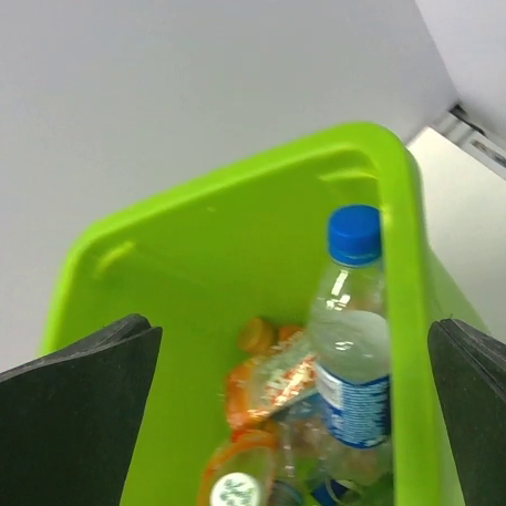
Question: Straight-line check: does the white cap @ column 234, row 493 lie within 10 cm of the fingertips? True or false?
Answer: false

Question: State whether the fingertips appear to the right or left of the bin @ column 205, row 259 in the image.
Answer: right

